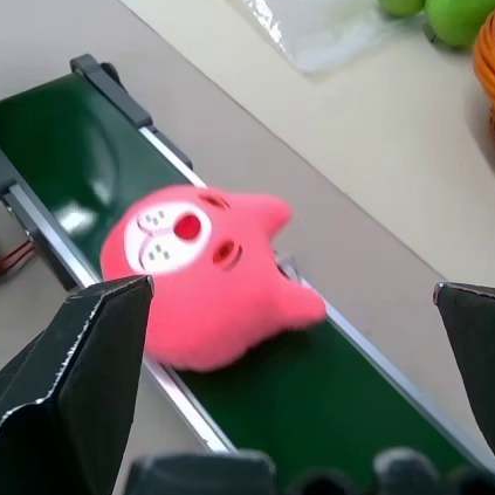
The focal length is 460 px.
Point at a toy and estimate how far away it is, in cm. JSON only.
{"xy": [224, 298], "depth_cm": 19.5}
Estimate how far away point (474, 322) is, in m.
0.087
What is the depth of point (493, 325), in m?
0.080
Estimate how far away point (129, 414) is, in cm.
8.5
